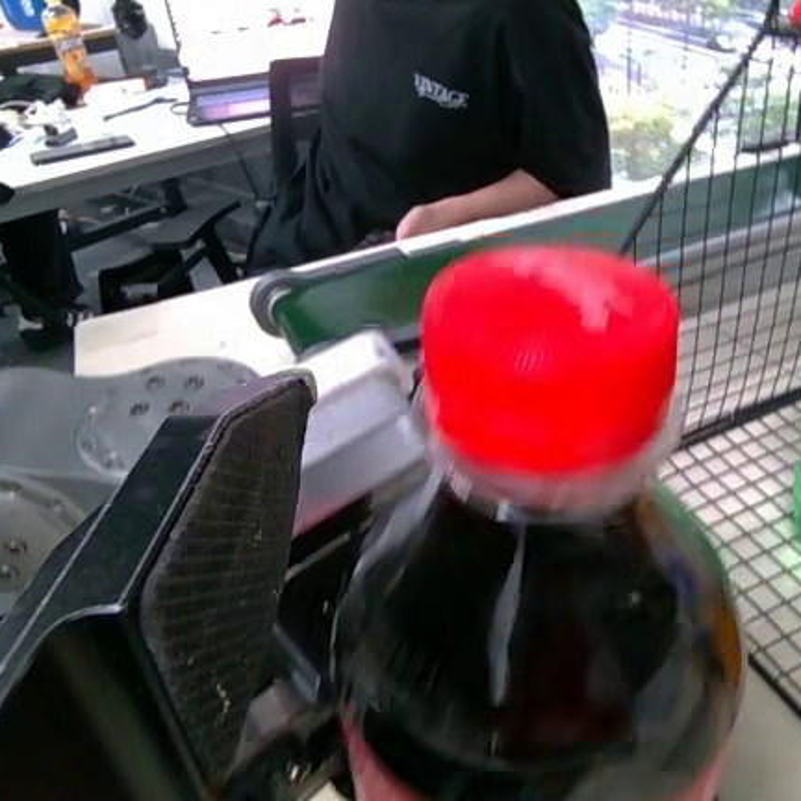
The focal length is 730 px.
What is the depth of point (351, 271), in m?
0.431
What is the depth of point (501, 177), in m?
0.923
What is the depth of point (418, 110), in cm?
86.8
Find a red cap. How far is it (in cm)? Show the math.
Location: (547, 342)
Edges: (425, 360), (675, 360)
Span in the image = 675 − 425 = 250 px
True span ≈ 2.7 cm
Distance = focal length × true span / span in the image = 730 × 2.7 / 250 = 7.9 cm
